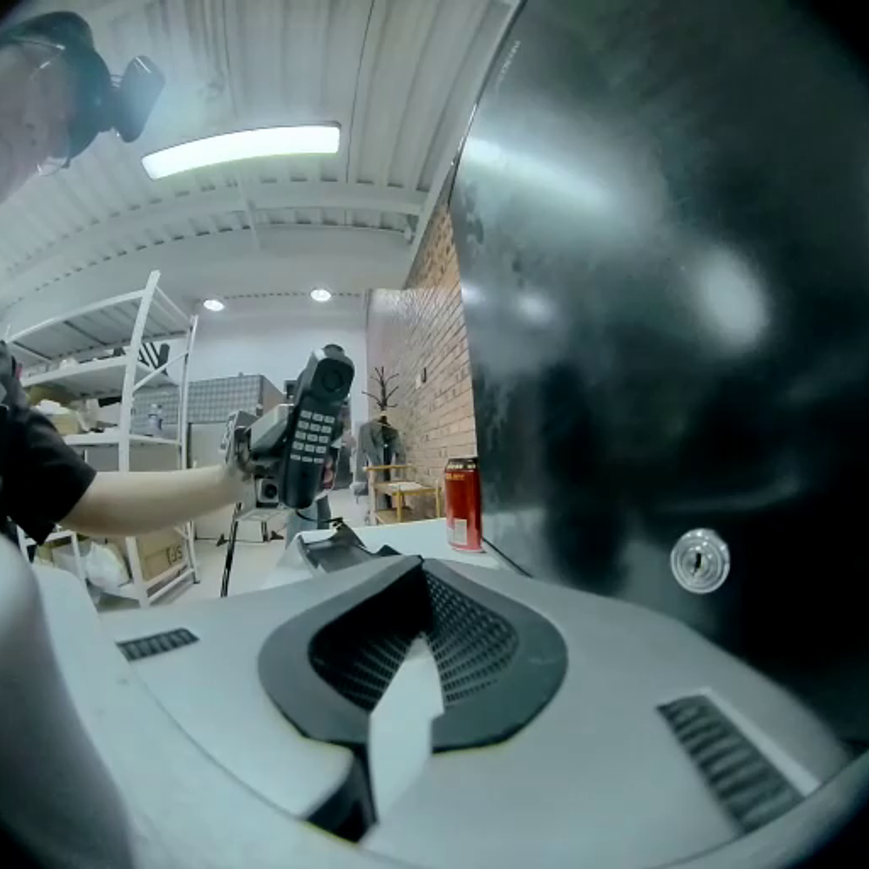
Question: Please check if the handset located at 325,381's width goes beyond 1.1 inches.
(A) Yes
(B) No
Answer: A

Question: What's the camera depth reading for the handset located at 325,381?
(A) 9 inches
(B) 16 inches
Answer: A

